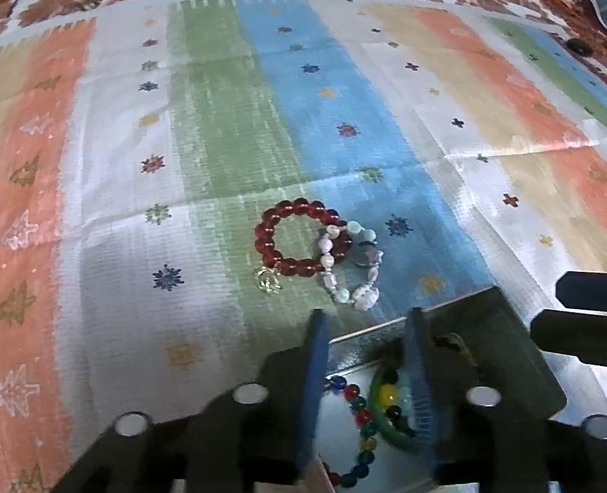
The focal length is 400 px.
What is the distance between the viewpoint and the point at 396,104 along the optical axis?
1.370 ft

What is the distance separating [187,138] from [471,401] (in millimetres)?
342

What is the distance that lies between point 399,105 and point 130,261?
32.6 cm

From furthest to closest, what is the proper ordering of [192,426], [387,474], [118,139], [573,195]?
1. [573,195]
2. [118,139]
3. [387,474]
4. [192,426]

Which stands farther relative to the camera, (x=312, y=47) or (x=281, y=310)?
(x=312, y=47)

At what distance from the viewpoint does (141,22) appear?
47.4cm

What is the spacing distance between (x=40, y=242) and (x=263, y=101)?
10.22 inches

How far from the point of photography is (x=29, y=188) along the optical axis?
298mm

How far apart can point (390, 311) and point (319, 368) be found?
192 millimetres

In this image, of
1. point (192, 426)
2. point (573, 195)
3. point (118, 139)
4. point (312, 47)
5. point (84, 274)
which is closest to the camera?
point (192, 426)

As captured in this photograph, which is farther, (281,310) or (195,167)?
(195,167)

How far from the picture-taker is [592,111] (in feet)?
1.698

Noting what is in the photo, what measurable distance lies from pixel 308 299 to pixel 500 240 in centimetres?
18.6

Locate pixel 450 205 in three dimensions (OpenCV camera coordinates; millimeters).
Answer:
(135, -38, 345)

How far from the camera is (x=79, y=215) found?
0.292 meters

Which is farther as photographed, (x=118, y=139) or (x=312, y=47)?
(x=312, y=47)

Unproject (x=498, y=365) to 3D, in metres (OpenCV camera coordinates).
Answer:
(0.122, 0.078, 0.222)

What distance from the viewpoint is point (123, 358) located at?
0.235 m

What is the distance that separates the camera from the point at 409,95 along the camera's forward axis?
1.419 ft

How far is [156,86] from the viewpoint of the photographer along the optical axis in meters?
0.392

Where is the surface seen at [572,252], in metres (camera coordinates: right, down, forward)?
(0.268, 0.009, 0.329)

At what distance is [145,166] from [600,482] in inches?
14.19

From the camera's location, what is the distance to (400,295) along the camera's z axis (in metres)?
0.291
